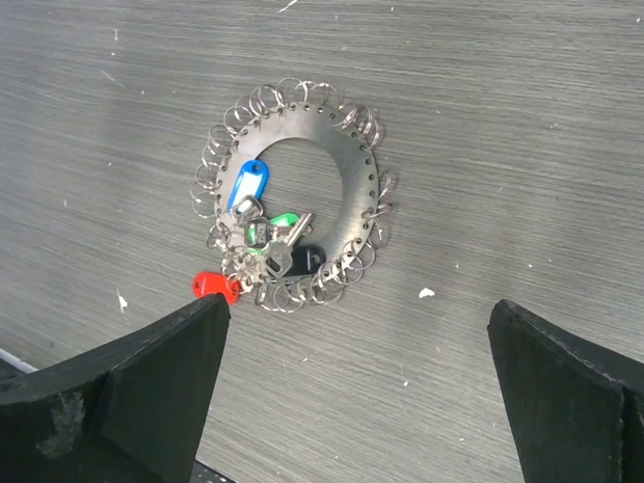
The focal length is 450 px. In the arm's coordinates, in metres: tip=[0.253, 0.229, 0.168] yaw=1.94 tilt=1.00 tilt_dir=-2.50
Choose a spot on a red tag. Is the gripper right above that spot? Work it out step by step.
Red tag: at (204, 283)
Where the gripper would land: (452, 297)
Offset right in the picture ≈ -0.202 m
Offset up in the picture ≈ 0.010 m
Picture right, in the arm's axes = (cos(yaw), sin(yaw)) = (cos(1.94), sin(1.94)) = (-0.361, 0.933)
Picture up, in the arm's axes = (-sin(yaw), cos(yaw)) = (-0.933, -0.361)
Move = offset right × picture right + offset up × picture up = -0.202 × (-0.361, 0.933) + 0.010 × (-0.933, -0.361) = (0.064, -0.192) m
Target = tip + move = (0.253, 0.229) + (0.064, -0.192) = (0.317, 0.037) m
Distance to move = √(0.064² + (-0.192)²) = 0.202 m
Lined up (within 0.02 m)? 0.202 ≥ 0.02, so no
